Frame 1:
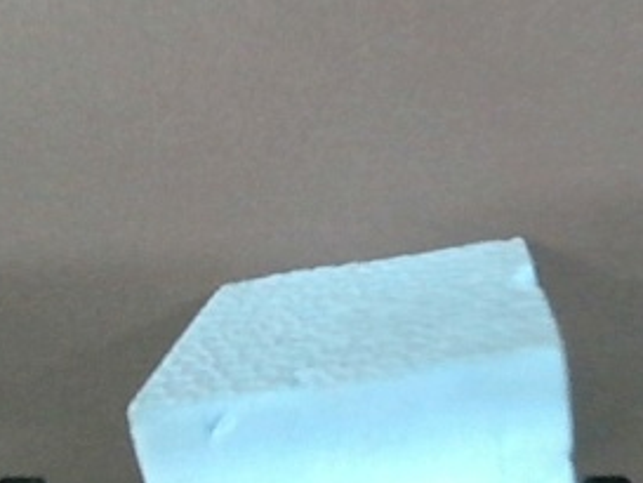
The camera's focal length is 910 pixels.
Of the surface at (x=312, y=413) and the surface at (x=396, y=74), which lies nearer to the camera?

the surface at (x=312, y=413)

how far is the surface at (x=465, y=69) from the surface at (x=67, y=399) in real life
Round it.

~10 cm

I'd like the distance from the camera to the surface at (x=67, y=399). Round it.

~18 cm

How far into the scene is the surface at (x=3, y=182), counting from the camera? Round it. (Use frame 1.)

~17 cm

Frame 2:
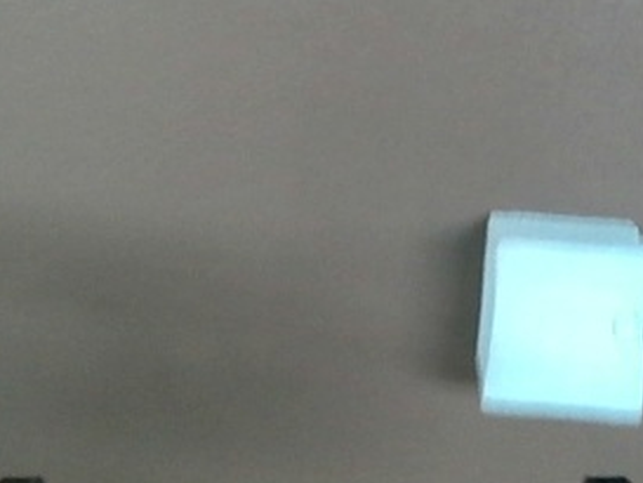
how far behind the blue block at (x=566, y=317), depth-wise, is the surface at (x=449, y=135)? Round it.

~5 cm

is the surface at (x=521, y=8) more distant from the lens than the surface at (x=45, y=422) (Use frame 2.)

no

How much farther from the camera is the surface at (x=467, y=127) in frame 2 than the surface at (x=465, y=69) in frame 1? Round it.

21 cm

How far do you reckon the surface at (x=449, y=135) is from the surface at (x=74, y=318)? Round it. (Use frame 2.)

~18 cm

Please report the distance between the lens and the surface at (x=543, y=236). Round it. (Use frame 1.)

~17 cm

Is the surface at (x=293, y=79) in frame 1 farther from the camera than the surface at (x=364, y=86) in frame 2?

no

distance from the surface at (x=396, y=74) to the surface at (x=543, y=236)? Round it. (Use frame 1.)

~4 cm

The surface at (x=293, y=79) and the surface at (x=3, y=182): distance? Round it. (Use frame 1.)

~6 cm

